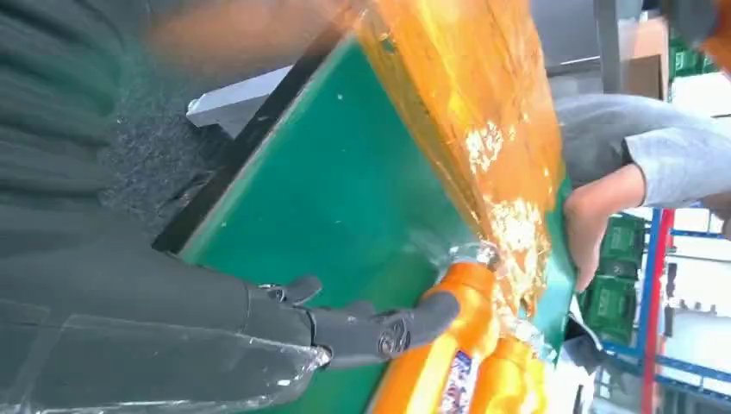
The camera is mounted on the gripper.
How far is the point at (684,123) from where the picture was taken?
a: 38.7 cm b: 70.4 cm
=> b
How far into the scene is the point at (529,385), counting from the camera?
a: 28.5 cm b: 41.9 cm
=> b
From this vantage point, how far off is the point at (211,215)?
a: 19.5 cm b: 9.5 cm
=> a
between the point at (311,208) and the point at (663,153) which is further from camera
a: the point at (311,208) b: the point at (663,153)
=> b
